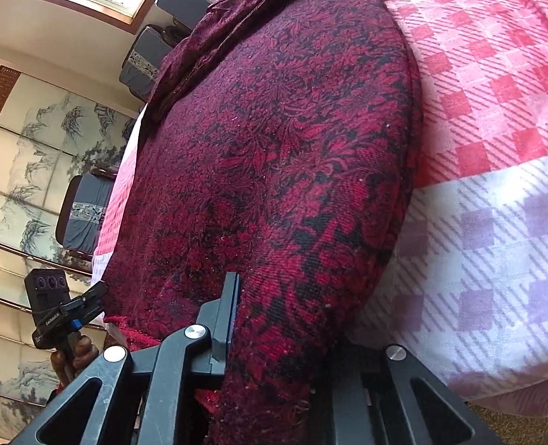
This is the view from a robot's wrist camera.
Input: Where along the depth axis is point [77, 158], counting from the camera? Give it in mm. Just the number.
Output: 1669
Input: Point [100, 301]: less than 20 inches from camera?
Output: Yes.
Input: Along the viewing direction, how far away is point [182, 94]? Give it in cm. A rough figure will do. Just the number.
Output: 32
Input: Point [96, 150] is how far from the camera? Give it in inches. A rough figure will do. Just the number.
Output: 70
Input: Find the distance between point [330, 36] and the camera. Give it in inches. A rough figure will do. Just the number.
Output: 5
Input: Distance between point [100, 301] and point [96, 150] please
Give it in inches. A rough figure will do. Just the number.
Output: 80
